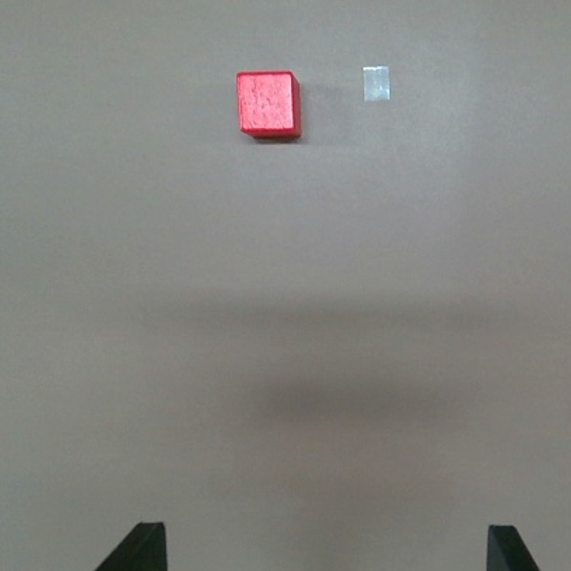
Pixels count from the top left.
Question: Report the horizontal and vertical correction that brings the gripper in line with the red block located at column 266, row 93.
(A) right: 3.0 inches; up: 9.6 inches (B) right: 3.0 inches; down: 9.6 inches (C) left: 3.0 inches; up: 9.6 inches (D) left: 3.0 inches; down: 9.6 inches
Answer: (C)

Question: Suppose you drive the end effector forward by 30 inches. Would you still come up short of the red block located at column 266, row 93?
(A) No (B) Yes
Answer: (A)

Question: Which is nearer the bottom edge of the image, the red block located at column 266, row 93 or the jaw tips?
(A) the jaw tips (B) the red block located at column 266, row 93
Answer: (A)

